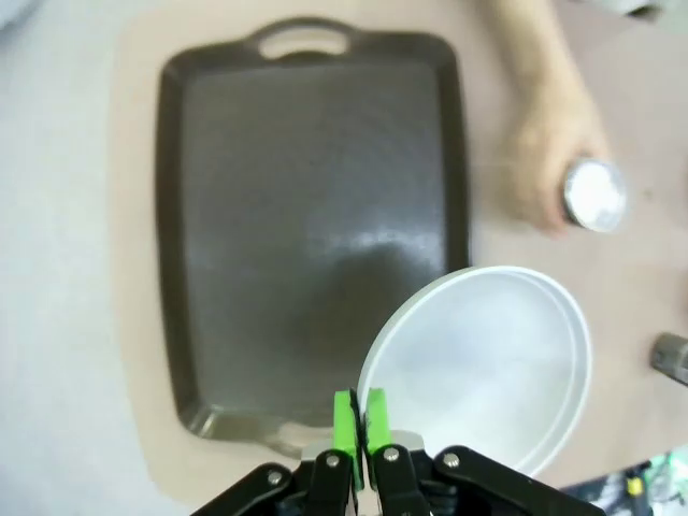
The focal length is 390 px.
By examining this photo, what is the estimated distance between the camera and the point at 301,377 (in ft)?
1.206

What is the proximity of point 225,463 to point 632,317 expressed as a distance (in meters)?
0.493

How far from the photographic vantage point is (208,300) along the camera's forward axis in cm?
36.3

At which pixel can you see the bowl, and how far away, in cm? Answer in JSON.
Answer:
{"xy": [485, 359], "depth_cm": 14.7}

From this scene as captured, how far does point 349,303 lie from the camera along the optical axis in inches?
14.13

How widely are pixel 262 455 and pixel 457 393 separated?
1.011 ft

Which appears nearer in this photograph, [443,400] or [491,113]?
[443,400]

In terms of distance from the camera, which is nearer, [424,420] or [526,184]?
[424,420]

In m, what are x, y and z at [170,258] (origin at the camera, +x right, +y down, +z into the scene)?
(-0.166, -0.005, 0.349)

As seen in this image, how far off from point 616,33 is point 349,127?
358 mm

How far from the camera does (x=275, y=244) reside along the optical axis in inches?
13.99

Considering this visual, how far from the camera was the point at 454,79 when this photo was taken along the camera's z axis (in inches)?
12.64

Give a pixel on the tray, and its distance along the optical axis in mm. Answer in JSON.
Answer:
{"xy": [312, 226], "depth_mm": 353}

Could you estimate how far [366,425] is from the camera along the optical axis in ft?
0.394

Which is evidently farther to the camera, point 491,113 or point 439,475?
point 491,113

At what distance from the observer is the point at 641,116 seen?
0.335 metres

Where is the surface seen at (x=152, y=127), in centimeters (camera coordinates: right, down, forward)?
(-19.5, -13.9, 34.7)

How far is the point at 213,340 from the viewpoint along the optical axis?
1.205 feet

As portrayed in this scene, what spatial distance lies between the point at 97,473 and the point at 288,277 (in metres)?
0.391
